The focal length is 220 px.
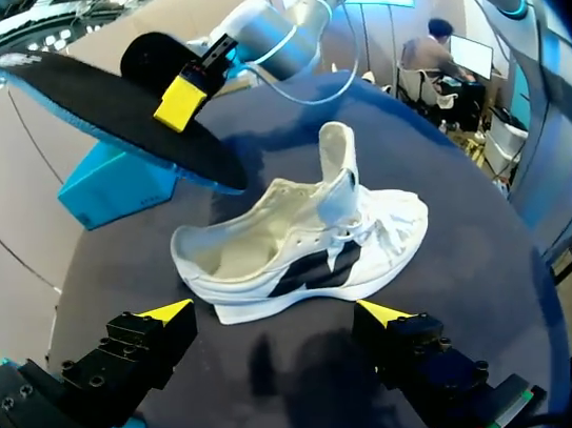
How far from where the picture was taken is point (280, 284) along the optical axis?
7.47 inches

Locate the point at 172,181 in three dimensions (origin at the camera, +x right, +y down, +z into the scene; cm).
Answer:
(-24.7, -7.3, 43.8)

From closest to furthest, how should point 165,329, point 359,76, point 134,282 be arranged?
point 165,329 → point 134,282 → point 359,76

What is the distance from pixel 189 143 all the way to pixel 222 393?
24.5 cm

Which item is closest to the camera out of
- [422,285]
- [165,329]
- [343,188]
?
[165,329]

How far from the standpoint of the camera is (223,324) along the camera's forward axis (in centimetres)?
23.4

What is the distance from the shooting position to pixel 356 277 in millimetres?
209

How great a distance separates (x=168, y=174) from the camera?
1.397 feet

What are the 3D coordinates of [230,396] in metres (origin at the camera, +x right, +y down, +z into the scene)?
(-0.058, 0.197, 0.174)

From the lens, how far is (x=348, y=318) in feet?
0.716

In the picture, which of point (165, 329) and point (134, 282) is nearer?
point (165, 329)

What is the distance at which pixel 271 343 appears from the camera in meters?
0.213

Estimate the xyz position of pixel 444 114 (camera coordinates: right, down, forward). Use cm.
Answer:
(149.2, -94.4, 154.9)

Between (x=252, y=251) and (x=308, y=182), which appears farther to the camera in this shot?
(x=308, y=182)

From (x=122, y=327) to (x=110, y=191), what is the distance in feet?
1.452

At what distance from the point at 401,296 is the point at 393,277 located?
0.027 m

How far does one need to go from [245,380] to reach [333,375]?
0.092 metres

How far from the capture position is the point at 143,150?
78 millimetres

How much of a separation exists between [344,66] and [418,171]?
6.387ft

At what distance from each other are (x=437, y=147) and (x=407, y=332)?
1.528 ft

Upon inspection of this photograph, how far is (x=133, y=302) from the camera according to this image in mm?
268

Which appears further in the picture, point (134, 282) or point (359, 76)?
point (359, 76)

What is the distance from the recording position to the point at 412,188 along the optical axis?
0.323m
